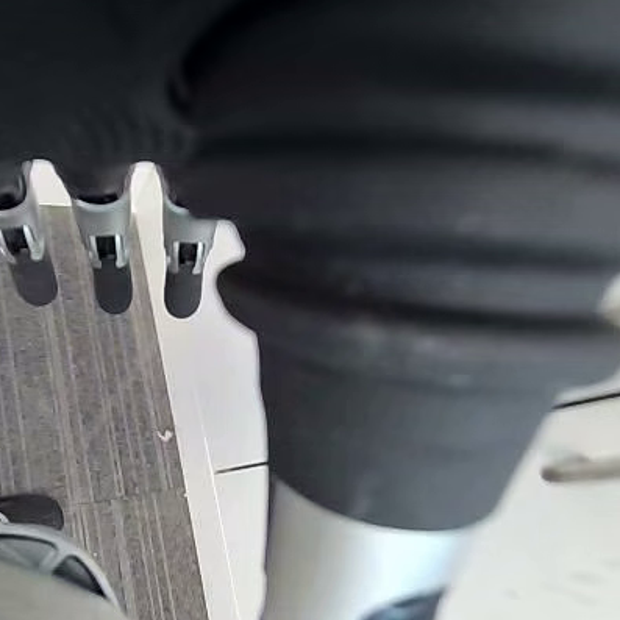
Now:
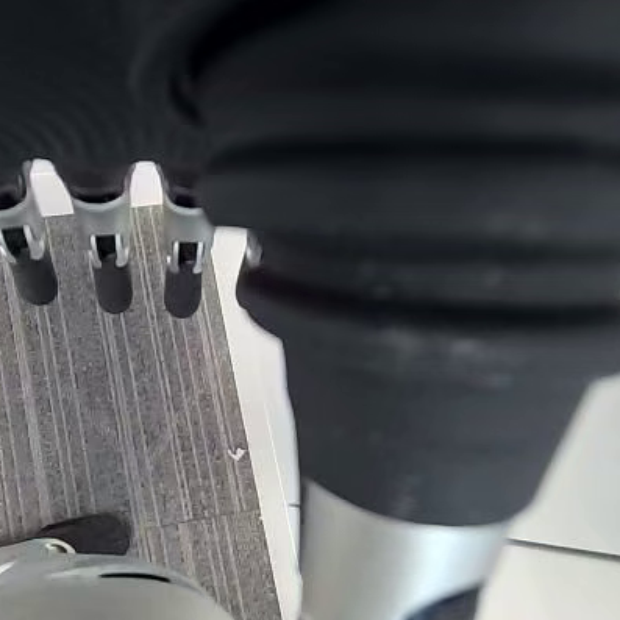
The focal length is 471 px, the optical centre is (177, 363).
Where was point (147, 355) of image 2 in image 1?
[84, 340]
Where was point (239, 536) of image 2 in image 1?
[166, 511]
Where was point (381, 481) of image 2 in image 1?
on the gripper
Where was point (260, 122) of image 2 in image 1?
on the gripper
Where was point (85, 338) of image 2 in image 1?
[24, 318]
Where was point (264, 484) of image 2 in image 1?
[190, 464]
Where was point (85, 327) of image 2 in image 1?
[26, 308]
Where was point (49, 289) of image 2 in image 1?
on the gripper
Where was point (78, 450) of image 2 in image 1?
[14, 425]
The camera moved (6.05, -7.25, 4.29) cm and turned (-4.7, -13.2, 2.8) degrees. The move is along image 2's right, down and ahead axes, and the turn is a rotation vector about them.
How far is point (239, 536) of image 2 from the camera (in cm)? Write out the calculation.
Same point in image 1: (166, 511)
Lens distortion: small
With the camera's turn undone = (166, 511) rotated by (4.7, 13.2, -2.8) degrees = (281, 470)
Parallax in y = 470 − 536 = -66 px
Pixels from centre = 470 − 363 = 107 px
Depth = (focal length × move down − pixels from centre × move ahead) / parallax = (471 × (-7.25) − 107 × 4.29) / (-66) = (-3414.75 − 459.03) / (-66) = -3873.78 / (-66) = 58.7 cm
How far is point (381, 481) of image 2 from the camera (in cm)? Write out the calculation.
Same point in image 1: it moves with the camera, so can't triangulate
Estimated depth ≈ 5.7 cm
